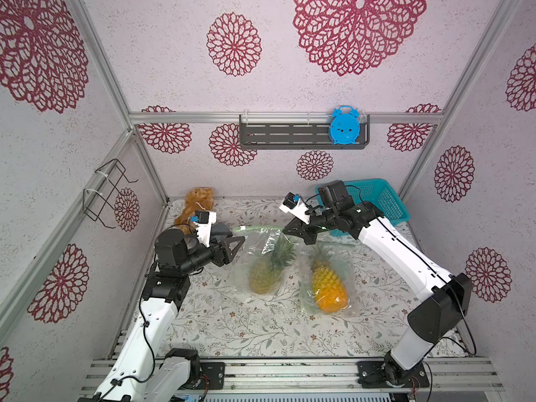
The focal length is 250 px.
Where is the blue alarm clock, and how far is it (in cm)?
(344, 127), 90.2 cm
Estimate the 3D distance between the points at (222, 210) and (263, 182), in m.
0.236
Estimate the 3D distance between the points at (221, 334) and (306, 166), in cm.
78.4
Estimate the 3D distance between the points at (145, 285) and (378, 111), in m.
0.971
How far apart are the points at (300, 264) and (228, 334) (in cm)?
36.8
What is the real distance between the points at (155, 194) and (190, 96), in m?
0.531
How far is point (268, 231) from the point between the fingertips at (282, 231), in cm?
4.6
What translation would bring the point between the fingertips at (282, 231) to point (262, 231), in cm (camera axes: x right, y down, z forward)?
-5.9, 0.0, -2.3
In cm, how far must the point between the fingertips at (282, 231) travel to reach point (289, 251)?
8.3
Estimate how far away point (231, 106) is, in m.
0.928
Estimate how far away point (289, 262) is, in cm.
81.3
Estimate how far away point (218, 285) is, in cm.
95.0
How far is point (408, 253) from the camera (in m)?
0.495
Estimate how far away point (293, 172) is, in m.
1.180
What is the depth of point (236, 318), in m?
0.869
